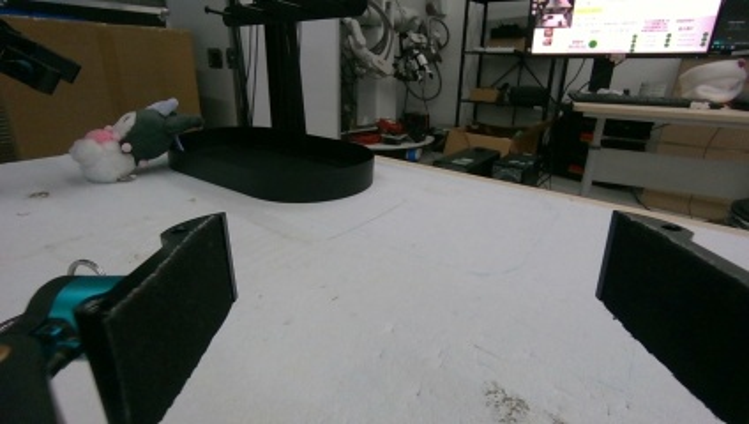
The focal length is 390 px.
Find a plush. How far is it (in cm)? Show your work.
Pixel: (117, 147)
Endpoints: (126, 116), (148, 160)
Size in pixels = √((148 − 126)² + (160 − 116)²) = 49 px
True size ≈ 5.2 cm
Distance from the camera = focal length × true size / size in pixels = 390 × 5.2 / 49 = 41.4 cm
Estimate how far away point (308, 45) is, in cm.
204.0
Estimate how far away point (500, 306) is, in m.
0.224
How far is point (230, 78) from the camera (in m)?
2.271
